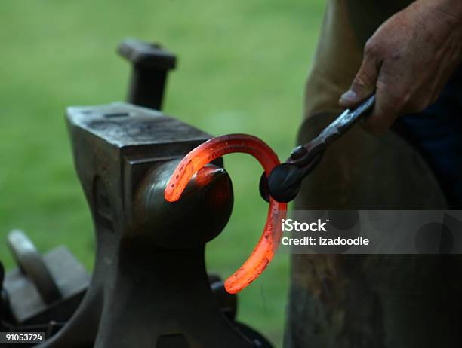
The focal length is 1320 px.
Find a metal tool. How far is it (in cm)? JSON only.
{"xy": [308, 156], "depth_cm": 124.6}
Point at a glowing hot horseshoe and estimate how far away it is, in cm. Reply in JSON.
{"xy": [273, 211], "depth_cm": 124.4}
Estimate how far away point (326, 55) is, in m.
1.58
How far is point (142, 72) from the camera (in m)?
1.61
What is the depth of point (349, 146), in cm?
153.6
